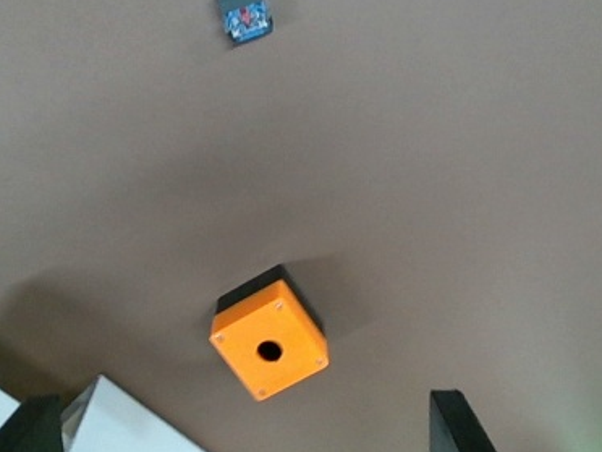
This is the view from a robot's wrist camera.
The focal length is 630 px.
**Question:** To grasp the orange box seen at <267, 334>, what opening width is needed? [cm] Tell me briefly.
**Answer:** The orange box seen at <267, 334> has a width of 8.3 centimetres.

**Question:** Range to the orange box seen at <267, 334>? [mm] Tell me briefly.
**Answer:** The orange box seen at <267, 334> sits 520 millimetres from the camera.

